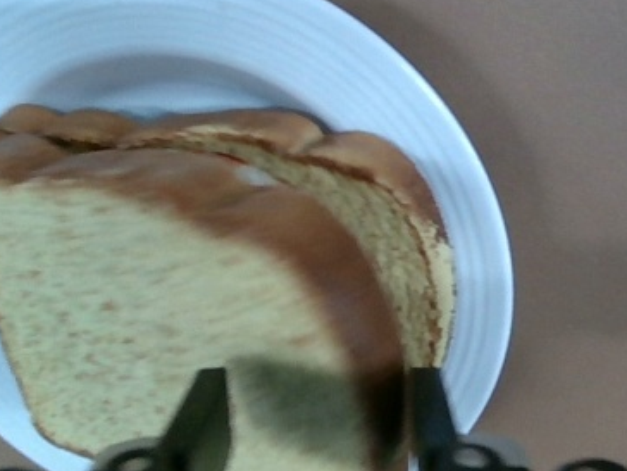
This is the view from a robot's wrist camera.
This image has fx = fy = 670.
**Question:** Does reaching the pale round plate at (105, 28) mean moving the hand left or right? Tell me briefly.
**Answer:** Left, no doubt.

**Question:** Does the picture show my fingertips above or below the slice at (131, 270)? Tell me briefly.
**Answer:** In the picture, the fingertips are below the slice at (131, 270).

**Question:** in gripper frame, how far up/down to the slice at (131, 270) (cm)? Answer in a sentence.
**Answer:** It's 3.1 centimeters up.

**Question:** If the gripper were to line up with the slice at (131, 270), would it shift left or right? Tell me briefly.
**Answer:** Left for the slice at (131, 270).

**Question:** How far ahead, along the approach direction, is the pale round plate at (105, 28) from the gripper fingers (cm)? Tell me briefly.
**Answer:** Approx. 4.4 centimeters.

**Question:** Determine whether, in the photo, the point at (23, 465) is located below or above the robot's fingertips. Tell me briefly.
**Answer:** The point at (23, 465) appears below the robot's fingertips in the photo.

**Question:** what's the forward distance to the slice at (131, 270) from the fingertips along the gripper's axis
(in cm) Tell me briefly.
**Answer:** Approx. 0.7 centimeters.

